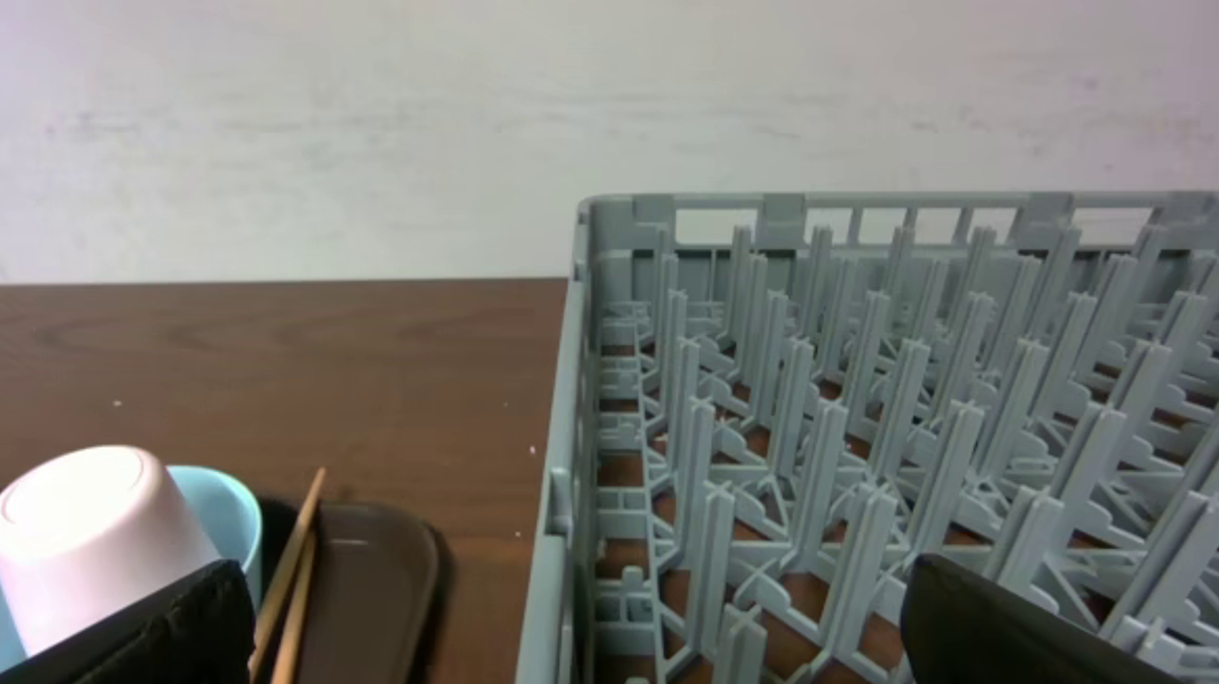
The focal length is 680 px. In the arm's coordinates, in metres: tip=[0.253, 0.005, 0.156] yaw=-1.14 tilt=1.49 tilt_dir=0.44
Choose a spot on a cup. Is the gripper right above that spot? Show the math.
Cup: pixel (94, 531)
Where the gripper would land: below the picture
Error right in the picture ≈ -0.164 m
Error up in the picture ≈ 0.105 m
Picture right, in the arm's axes = (cos(yaw), sin(yaw)) = (cos(-1.14), sin(-1.14)) = (0.418, -0.909)
Picture up, in the arm's axes = (-sin(yaw), cos(yaw)) = (0.909, 0.418)
Move = error right × picture right + error up × picture up = -0.164 × (0.418, -0.909) + 0.105 × (0.909, 0.418) = (0.027, 0.193) m
Target = tip + move = (0.253, 0.005) + (0.027, 0.193) = (0.280, 0.198) m
Length of the move = √(0.027² + 0.193²) = 0.195 m
Lined up (within 0.02 m)? 0.195 ≥ 0.02, so no
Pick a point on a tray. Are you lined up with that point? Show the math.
Tray: pixel (375, 568)
Where the gripper would land: below the picture
Error right in the picture ≈ -0.099 m
Error up in the picture ≈ 0.169 m
Picture right, in the arm's axes = (cos(yaw), sin(yaw)) = (cos(-1.14), sin(-1.14)) = (0.418, -0.909)
Picture up, in the arm's axes = (-sin(yaw), cos(yaw)) = (0.909, 0.418)
Move = error right × picture right + error up × picture up = -0.099 × (0.418, -0.909) + 0.169 × (0.909, 0.418) = (0.112, 0.161) m
Target = tip + move = (0.253, 0.005) + (0.112, 0.161) = (0.365, 0.166) m
Length of the move = √(0.112² + 0.161²) = 0.196 m
Lined up (within 0.02 m)? 0.196 ≥ 0.02, so no
